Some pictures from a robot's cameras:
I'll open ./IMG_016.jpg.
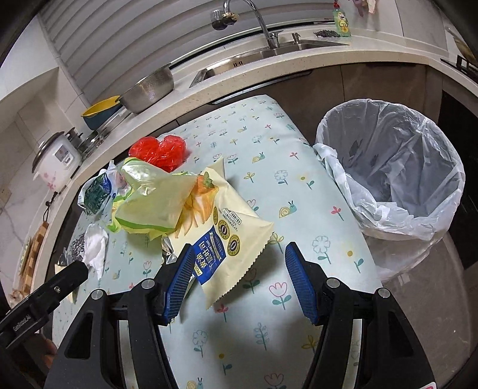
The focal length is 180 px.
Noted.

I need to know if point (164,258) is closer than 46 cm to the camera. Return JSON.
{"value": true}

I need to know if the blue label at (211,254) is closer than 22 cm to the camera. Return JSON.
{"value": true}

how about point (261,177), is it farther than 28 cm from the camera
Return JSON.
{"value": false}

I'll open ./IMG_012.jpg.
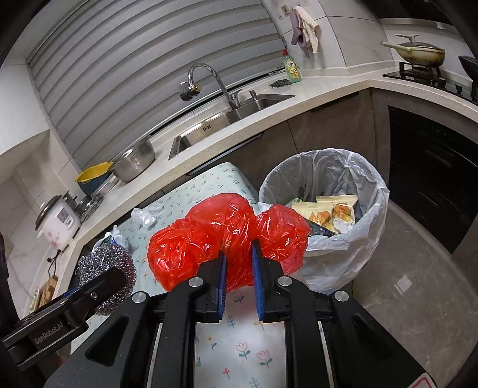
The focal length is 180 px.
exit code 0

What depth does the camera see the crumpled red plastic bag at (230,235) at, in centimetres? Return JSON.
{"value_cm": 10.9}

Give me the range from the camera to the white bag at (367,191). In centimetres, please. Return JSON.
{"value_cm": 32.8}

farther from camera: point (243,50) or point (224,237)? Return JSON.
{"value": "point (243,50)"}

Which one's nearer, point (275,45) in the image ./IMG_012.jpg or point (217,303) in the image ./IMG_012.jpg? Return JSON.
{"value": "point (217,303) in the image ./IMG_012.jpg"}

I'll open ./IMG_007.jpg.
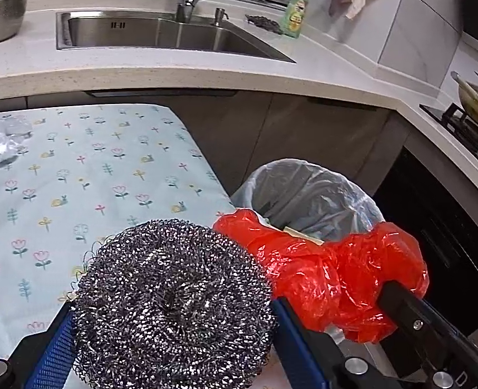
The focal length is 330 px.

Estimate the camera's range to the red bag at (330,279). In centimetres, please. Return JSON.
{"value_cm": 16.0}

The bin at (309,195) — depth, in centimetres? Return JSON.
{"value_cm": 55.2}

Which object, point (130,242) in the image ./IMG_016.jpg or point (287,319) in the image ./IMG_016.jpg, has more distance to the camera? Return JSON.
{"value": "point (130,242) in the image ./IMG_016.jpg"}

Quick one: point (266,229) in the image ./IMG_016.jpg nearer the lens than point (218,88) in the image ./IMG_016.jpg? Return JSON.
{"value": true}

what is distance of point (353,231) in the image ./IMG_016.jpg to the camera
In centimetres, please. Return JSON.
{"value_cm": 14.0}

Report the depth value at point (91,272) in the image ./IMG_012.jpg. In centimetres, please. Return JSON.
{"value_cm": 11.1}

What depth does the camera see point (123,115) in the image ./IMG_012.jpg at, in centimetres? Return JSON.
{"value_cm": 89.7}

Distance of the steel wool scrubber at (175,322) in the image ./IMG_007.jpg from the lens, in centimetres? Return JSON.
{"value_cm": 9.5}

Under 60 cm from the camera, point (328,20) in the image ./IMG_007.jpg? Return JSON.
{"value": false}

